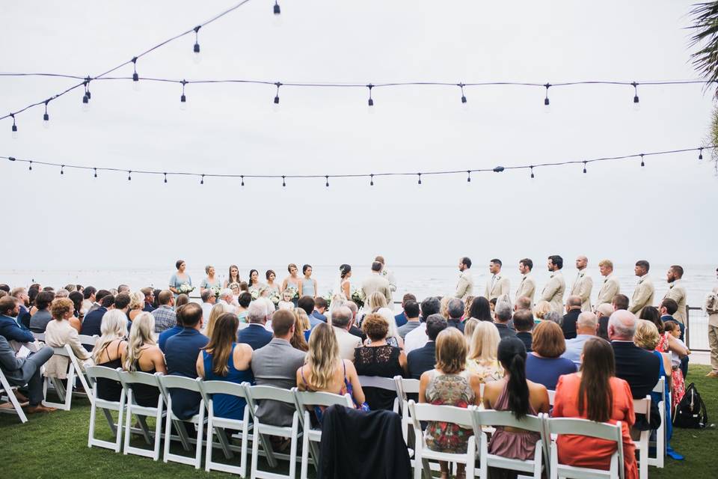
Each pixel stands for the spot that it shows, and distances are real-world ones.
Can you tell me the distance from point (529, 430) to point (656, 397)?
5.81 ft

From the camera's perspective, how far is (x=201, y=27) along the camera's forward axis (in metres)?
5.14

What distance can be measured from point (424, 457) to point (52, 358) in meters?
4.46

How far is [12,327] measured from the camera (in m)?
5.62

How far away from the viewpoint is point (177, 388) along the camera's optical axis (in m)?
4.33

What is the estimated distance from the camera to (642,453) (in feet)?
12.0

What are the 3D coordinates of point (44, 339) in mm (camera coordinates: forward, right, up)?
(6289, -3653, -1160)

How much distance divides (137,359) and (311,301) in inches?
82.7

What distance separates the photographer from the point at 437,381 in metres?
3.53

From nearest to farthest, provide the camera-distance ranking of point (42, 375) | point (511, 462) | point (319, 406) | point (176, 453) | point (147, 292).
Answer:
point (511, 462), point (319, 406), point (176, 453), point (42, 375), point (147, 292)

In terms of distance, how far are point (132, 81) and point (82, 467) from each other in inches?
175

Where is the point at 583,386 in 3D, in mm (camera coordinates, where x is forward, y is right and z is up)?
(3131, 1300, -850)

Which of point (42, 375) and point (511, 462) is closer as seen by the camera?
point (511, 462)

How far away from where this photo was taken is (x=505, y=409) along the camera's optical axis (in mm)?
3213

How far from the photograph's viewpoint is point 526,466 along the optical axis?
3.16 metres

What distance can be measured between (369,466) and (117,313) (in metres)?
3.15

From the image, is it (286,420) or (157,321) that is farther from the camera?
(157,321)

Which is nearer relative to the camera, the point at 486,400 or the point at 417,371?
the point at 486,400

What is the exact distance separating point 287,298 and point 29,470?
557 cm

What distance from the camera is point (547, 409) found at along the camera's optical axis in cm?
328

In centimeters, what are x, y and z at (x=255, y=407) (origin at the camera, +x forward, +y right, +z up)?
(392, -75, -122)

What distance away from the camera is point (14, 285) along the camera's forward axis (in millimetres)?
27672

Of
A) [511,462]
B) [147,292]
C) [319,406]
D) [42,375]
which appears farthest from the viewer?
[147,292]
